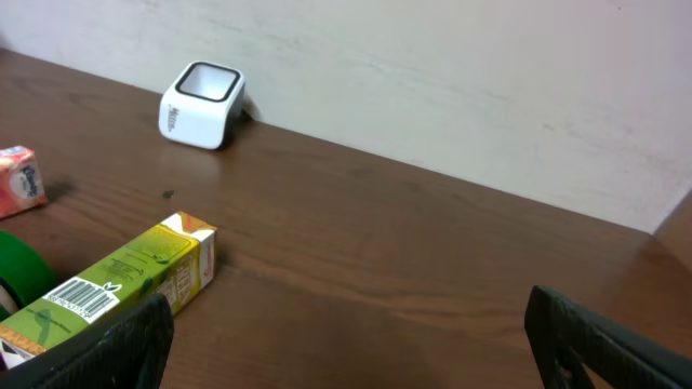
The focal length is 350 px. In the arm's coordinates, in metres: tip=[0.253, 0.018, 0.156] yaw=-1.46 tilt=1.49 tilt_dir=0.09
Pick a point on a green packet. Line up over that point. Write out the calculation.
Green packet: at (164, 264)
Going straight down, the gripper lands: below the image
Offset right in the image ≈ -0.098 m
Offset up in the image ≈ 0.112 m
Image right, in the arm's axes = (cos(yaw), sin(yaw)) = (cos(-1.46), sin(-1.46)) = (0.111, -0.994)
Image up, in the arm's axes = (-sin(yaw), cos(yaw)) = (0.994, 0.111)
Move = offset right × image right + offset up × image up = -0.098 × (0.111, -0.994) + 0.112 × (0.994, 0.111) = (0.100, 0.110) m
Goal = tip + move = (0.253, 0.018) + (0.100, 0.110) = (0.353, 0.128) m
Distance to move = √(0.100² + 0.110²) = 0.149 m
Lined up before the move (within 0.02 m)? 0.149 ≥ 0.02, so no
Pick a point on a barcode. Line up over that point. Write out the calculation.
Barcode: at (80, 296)
Going straight down, the gripper lands: below the image
Offset right in the image ≈ -0.128 m
Offset up in the image ≈ 0.076 m
Image right, in the arm's axes = (cos(yaw), sin(yaw)) = (cos(-1.46), sin(-1.46)) = (0.111, -0.994)
Image up, in the arm's axes = (-sin(yaw), cos(yaw)) = (0.994, 0.111)
Move = offset right × image right + offset up × image up = -0.128 × (0.111, -0.994) + 0.076 × (0.994, 0.111) = (0.061, 0.136) m
Goal = tip + move = (0.253, 0.018) + (0.061, 0.136) = (0.314, 0.154) m
Distance to move = √(0.061² + 0.136²) = 0.149 m
Lined up before the move (within 0.02 m)? 0.149 ≥ 0.02, so no
